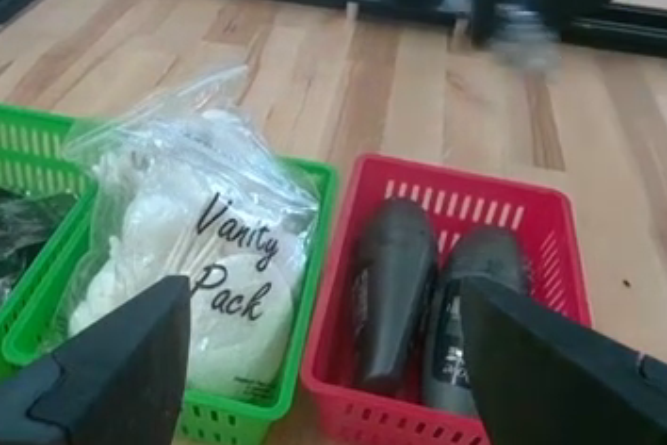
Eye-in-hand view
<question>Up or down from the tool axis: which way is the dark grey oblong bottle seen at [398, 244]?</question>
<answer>Down.</answer>
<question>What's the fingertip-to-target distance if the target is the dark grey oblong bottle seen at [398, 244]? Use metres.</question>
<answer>0.200 m.</answer>
